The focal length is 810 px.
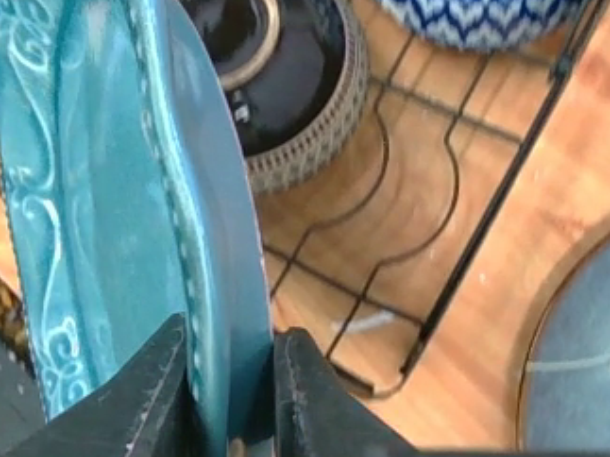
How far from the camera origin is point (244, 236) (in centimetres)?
13.5

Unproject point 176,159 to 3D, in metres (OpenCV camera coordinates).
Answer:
(-0.021, -0.011, 0.130)

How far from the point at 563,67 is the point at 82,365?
216mm

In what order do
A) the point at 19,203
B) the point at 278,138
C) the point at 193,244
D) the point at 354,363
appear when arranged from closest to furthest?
the point at 193,244, the point at 19,203, the point at 278,138, the point at 354,363

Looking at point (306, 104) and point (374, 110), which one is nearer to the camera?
point (306, 104)

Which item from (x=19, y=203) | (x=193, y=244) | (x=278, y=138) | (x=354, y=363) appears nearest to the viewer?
(x=193, y=244)

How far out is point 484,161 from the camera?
368 millimetres

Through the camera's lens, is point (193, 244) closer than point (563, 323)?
Yes

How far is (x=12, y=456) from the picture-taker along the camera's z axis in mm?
83

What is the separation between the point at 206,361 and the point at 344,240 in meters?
0.25

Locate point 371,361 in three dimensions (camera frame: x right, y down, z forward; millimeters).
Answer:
(29, 60, 367)

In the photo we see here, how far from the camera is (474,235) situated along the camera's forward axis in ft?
1.15

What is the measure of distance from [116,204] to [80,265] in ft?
0.10

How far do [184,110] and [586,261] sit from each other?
253mm

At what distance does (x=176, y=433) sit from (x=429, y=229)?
0.28 metres

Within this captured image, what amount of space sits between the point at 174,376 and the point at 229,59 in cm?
22.8

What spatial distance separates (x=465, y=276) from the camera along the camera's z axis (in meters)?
0.37

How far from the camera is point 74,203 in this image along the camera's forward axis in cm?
21.9

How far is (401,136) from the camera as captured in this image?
375 mm

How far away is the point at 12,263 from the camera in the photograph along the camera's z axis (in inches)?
16.27

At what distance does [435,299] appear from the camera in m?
0.36

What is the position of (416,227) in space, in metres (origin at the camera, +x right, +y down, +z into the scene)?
(0.050, 0.000, 0.368)
